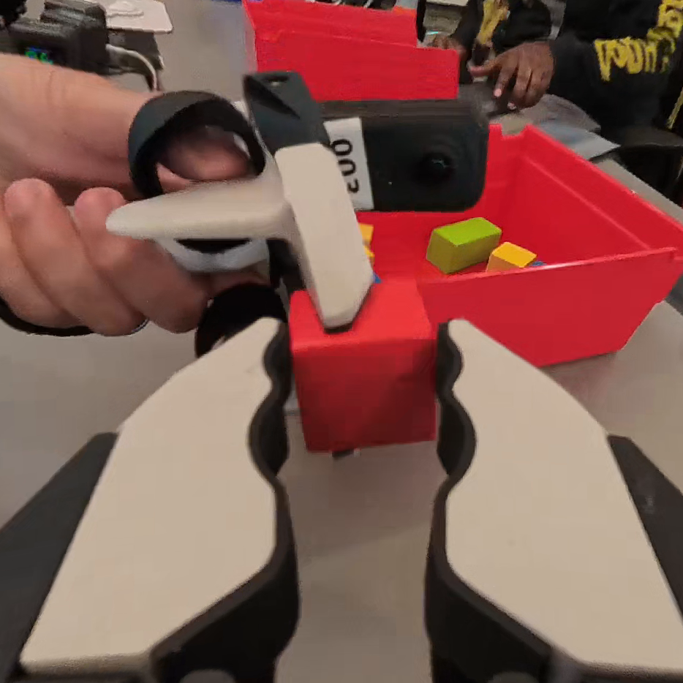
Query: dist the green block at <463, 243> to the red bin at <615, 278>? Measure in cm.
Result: Approximately 14.9 cm.
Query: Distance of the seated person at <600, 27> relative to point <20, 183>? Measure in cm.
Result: Approximately 113.4 cm.
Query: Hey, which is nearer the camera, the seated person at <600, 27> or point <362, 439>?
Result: Point <362, 439>.
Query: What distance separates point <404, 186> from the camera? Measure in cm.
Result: Approximately 25.9 cm.
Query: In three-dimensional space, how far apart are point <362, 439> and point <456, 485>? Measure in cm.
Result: Approximately 5.3 cm.
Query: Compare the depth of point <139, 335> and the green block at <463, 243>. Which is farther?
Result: The green block at <463, 243>.
